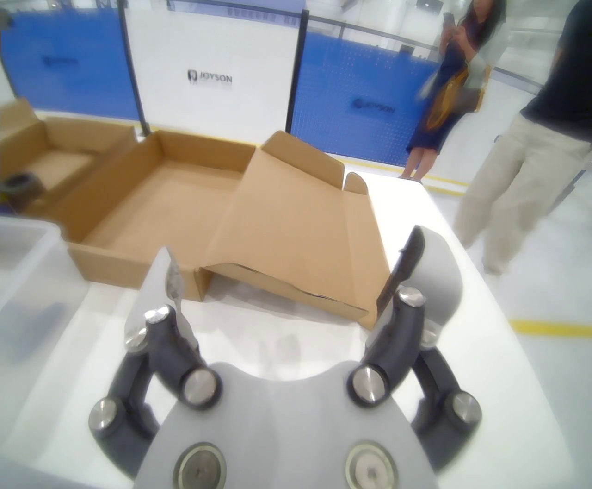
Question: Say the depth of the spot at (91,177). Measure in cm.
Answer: 32.4 cm

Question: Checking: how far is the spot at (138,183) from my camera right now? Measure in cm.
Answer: 41.7 cm

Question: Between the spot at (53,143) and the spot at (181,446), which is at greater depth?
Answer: The spot at (53,143)

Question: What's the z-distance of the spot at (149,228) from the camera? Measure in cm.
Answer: 35.2 cm

